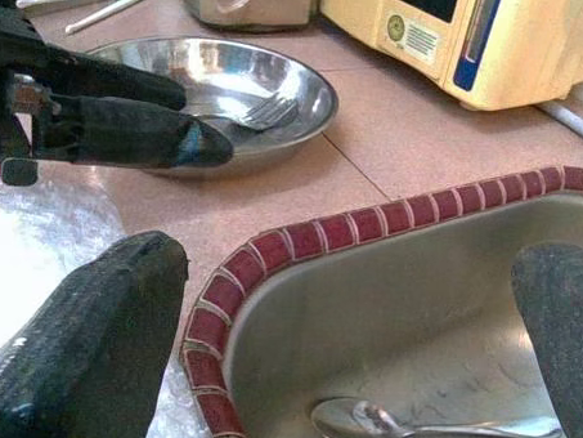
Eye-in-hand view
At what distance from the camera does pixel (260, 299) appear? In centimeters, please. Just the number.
24.4
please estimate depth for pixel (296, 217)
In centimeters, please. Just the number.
27.8
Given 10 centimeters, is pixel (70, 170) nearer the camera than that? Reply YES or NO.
NO
